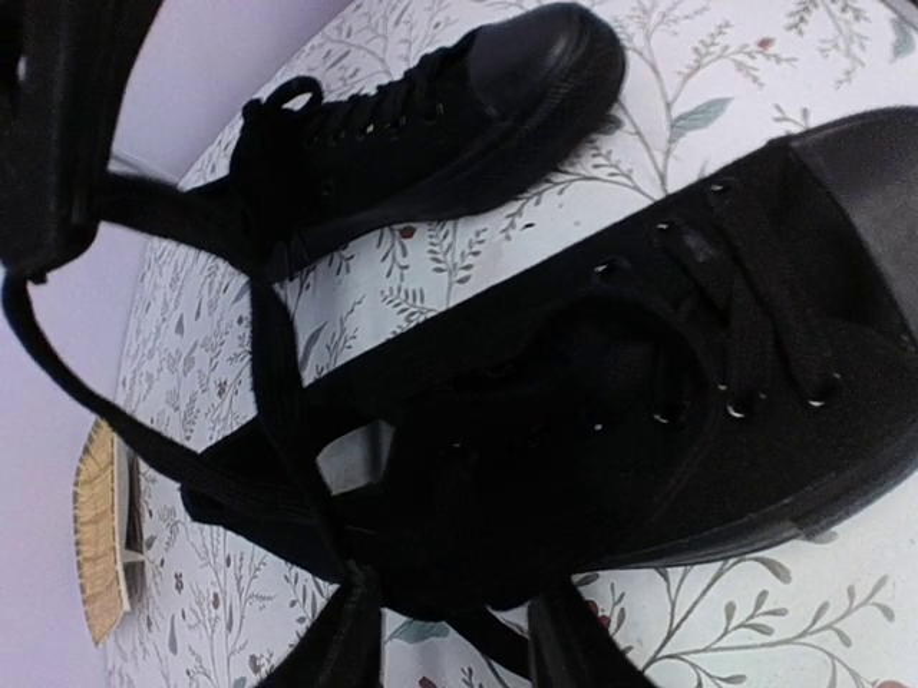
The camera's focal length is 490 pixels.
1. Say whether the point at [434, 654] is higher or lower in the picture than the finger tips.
lower
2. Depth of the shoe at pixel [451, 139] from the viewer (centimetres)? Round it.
17
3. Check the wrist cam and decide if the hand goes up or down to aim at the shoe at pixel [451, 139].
up
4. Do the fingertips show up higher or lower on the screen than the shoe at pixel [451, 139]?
lower
